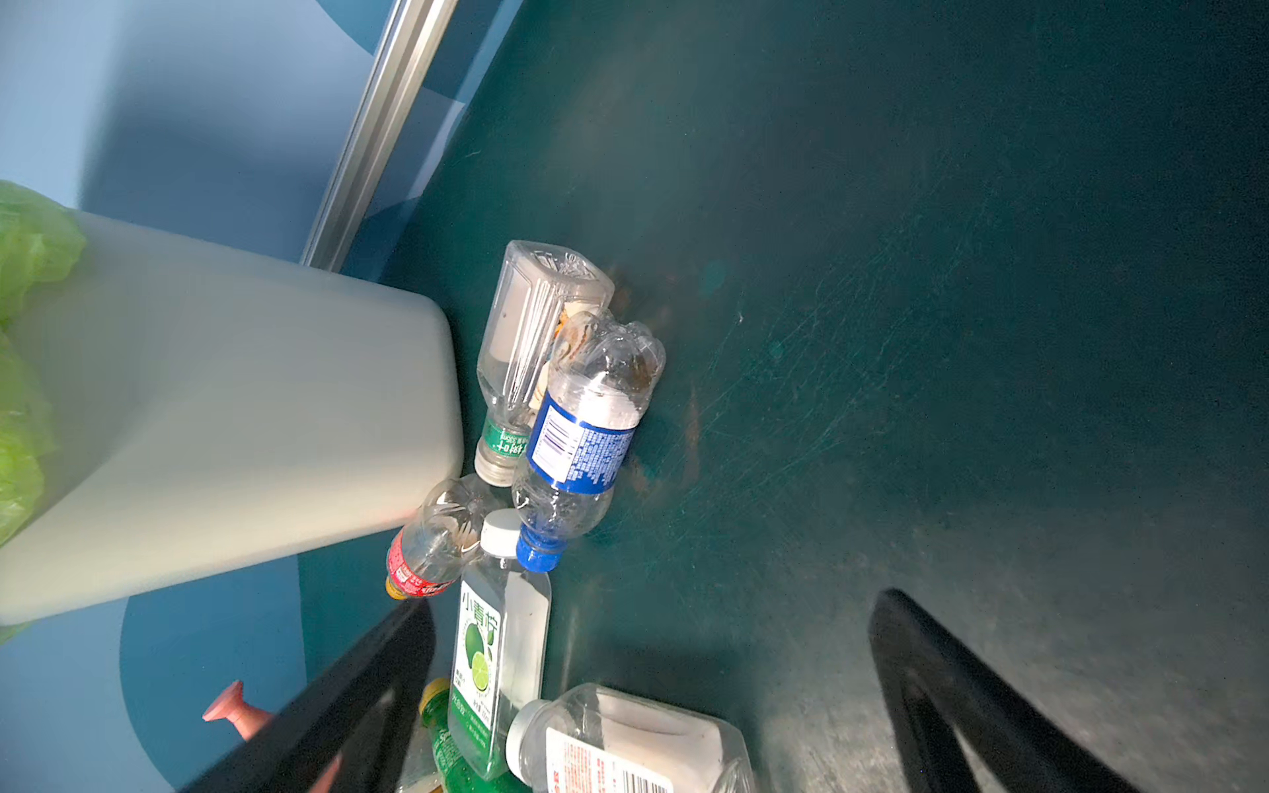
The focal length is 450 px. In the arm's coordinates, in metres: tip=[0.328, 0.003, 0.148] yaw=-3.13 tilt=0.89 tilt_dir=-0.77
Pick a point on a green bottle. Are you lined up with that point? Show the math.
Green bottle: pixel (447, 758)
Spot straight below the gripper: (838, 513)
Error right in the picture ≈ -0.267 m
Error up in the picture ≈ -0.188 m
Picture right, in the arm's axes = (cos(yaw), sin(yaw)) = (cos(-3.13), sin(-3.13)) = (-1.000, -0.012)
Picture up, in the arm's axes = (-sin(yaw), cos(yaw)) = (0.012, -1.000)
Move = error right · picture right + error up · picture up = -0.267 · (-1.000, -0.012) + (-0.188) · (0.012, -1.000) = (0.265, 0.191) m
Target = tip + move = (0.328, 0.003) + (0.265, 0.191) = (0.593, 0.194) m
Length of the move = √(0.265² + 0.191²) = 0.327 m
Lined up (within 0.02 m)? 0.327 ≥ 0.02, so no
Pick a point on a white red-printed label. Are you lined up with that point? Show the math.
White red-printed label: pixel (412, 585)
Spot straight below the gripper: (838, 513)
Error right in the picture ≈ -0.309 m
Error up in the picture ≈ -0.082 m
Picture right, in the arm's axes = (cos(yaw), sin(yaw)) = (cos(-3.13), sin(-3.13)) = (-1.000, -0.012)
Picture up, in the arm's axes = (-sin(yaw), cos(yaw)) = (0.012, -1.000)
Move = error right · picture right + error up · picture up = -0.309 · (-1.000, -0.012) + (-0.082) · (0.012, -1.000) = (0.308, 0.086) m
Target = tip + move = (0.328, 0.003) + (0.308, 0.086) = (0.636, 0.089) m
Length of the move = √(0.308² + 0.086²) = 0.320 m
Lined up (within 0.02 m)? 0.320 ≥ 0.02, so no
